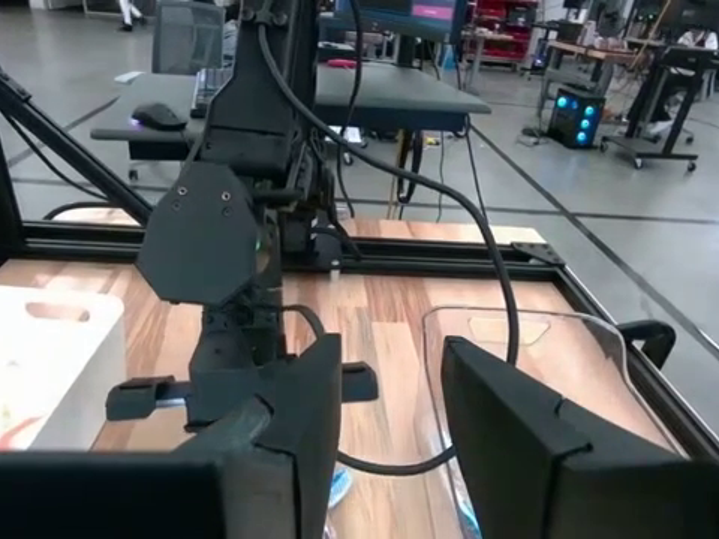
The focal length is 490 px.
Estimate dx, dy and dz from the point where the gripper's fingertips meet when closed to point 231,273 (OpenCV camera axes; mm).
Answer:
(-74, -17, 142)

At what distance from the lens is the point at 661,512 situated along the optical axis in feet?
0.142

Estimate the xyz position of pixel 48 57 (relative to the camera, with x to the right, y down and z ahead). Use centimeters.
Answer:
(-310.2, -211.4, 476.0)

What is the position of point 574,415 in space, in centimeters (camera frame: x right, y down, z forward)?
(3.0, 2.1, 6.9)

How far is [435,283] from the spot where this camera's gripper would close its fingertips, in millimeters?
555

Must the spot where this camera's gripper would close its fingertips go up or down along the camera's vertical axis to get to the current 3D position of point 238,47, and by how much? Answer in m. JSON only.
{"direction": "up", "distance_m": 0.171}

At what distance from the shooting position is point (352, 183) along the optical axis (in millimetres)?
3258

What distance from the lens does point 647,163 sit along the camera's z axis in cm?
434.2

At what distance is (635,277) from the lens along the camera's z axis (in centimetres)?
252.6

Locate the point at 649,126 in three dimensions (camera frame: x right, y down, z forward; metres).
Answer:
(2.562, -1.265, 4.354)

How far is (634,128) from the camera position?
4355 millimetres

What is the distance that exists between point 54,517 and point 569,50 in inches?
200.27

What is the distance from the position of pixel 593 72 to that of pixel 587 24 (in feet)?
1.471

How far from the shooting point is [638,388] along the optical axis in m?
0.511

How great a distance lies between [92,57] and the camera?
4914mm

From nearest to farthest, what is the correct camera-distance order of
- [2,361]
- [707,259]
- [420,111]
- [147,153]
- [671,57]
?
[2,361] → [147,153] → [420,111] → [707,259] → [671,57]

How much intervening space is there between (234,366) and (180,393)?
0.272ft

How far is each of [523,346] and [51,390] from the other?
47.7 centimetres

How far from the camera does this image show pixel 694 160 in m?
4.257

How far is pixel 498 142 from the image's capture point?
176.93 inches

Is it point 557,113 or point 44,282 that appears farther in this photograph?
point 557,113

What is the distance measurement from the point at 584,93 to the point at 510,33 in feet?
5.778

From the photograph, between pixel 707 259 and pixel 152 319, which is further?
pixel 707 259

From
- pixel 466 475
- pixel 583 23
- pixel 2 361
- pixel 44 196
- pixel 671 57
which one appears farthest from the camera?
pixel 583 23

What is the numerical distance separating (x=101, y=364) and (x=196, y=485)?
0.396m

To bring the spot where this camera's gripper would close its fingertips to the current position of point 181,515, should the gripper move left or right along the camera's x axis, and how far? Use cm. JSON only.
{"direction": "left", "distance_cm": 2.1}

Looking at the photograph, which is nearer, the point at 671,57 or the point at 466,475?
the point at 466,475
